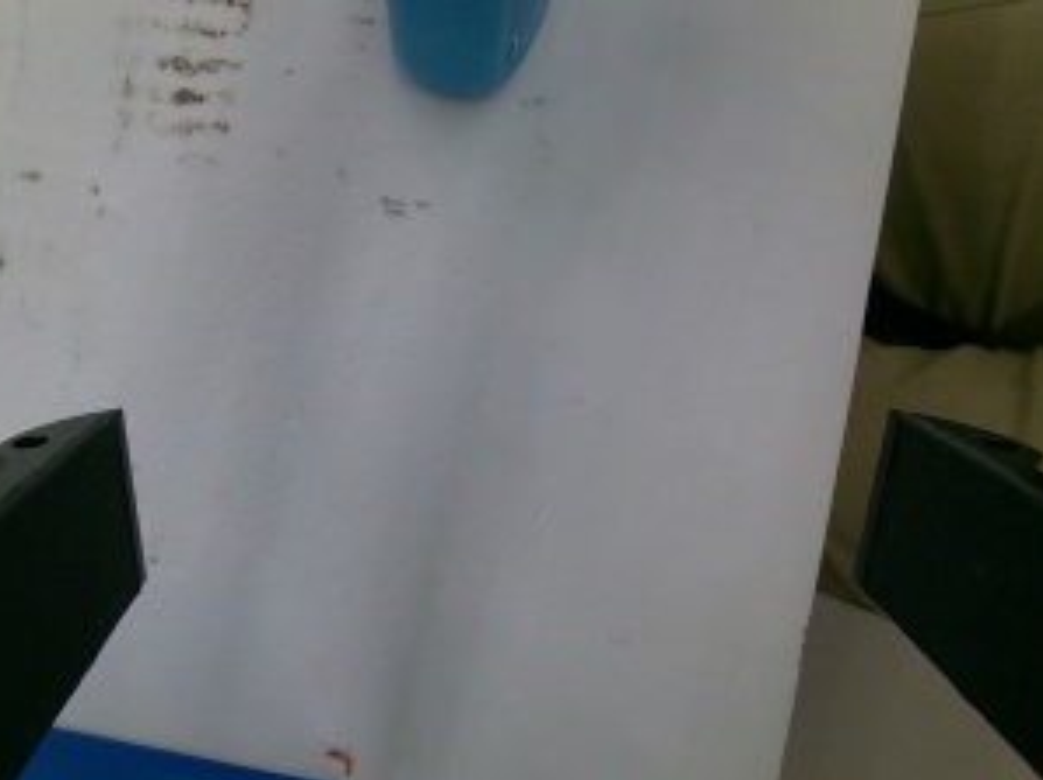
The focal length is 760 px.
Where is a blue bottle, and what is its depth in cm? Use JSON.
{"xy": [463, 40], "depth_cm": 22.2}
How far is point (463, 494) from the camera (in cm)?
25.6
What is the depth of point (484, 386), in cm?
25.6
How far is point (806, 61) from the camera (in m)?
0.254
